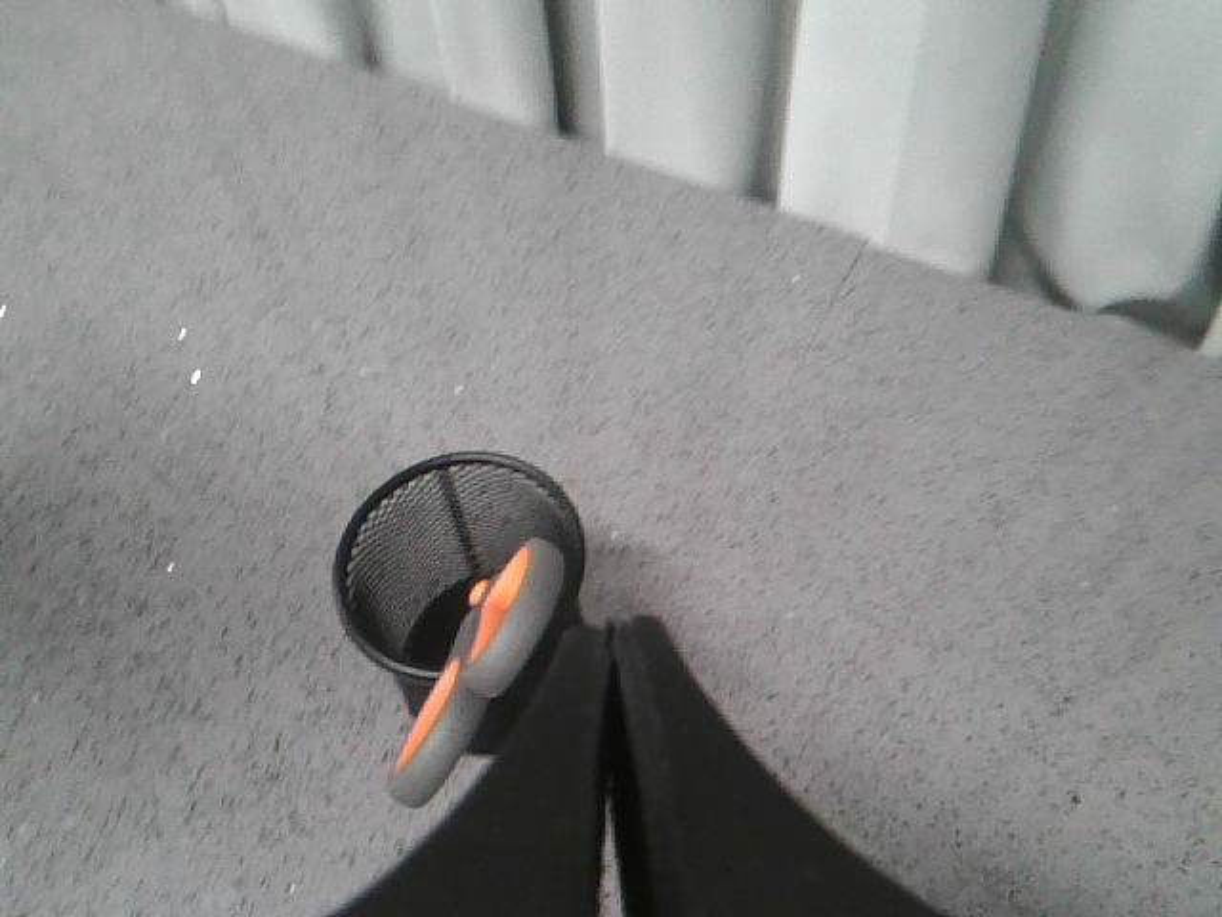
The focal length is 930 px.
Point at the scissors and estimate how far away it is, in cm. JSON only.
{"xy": [506, 619], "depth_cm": 24.0}
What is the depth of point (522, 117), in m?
0.61
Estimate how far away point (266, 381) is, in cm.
49.9
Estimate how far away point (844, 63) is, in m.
0.48
